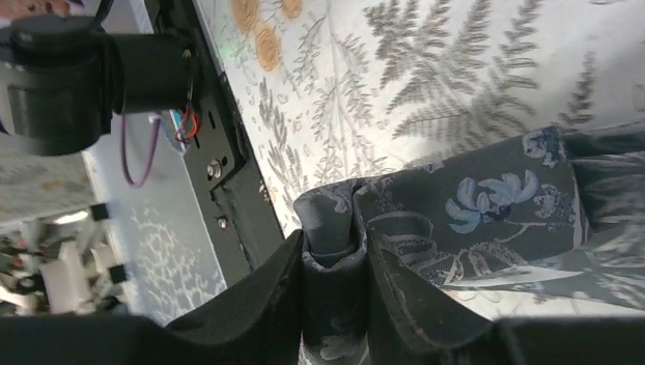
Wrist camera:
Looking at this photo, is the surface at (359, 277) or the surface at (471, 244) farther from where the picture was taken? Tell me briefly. The surface at (471, 244) is further away.
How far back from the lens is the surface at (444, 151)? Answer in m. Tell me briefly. I'd say 0.202 metres.
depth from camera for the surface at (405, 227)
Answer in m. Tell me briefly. Somewhere near 0.154 metres.
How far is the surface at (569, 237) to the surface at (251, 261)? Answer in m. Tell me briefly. I get 0.271 metres.
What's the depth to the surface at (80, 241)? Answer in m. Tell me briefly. Around 0.900 metres.
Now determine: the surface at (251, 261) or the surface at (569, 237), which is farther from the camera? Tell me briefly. I think the surface at (251, 261).
